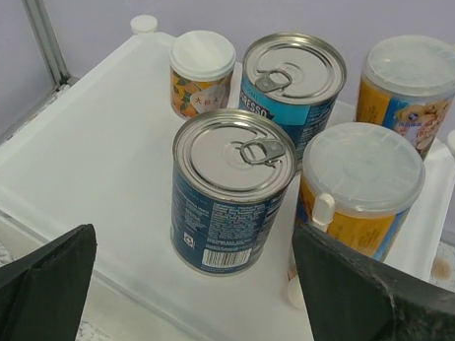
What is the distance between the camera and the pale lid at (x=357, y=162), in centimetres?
It's about 21.9 centimetres away.
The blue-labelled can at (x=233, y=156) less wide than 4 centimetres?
No.
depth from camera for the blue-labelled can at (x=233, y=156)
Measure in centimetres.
It's about 26.9 centimetres away.
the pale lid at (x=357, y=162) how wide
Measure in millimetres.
Best guess: 65 millimetres.
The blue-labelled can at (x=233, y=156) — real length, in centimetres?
It comes to about 13.1 centimetres.
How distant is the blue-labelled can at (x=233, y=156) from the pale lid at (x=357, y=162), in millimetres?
Roughly 83 millimetres.
